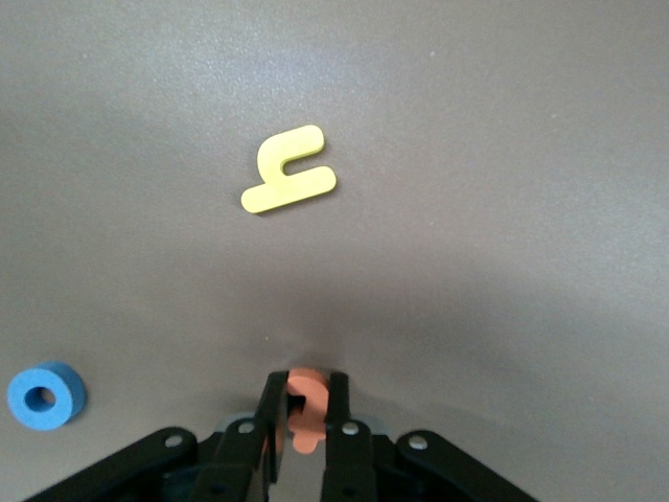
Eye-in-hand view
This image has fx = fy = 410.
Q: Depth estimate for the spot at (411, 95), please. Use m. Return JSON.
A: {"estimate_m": 0.143}
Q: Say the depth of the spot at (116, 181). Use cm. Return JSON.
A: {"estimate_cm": 14.8}
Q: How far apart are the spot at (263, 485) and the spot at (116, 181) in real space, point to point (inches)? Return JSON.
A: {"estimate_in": 4.6}
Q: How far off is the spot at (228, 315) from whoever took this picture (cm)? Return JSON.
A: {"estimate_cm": 15.5}
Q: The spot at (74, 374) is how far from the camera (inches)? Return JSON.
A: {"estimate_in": 6.2}
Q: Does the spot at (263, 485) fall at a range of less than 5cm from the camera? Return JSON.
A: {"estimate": false}
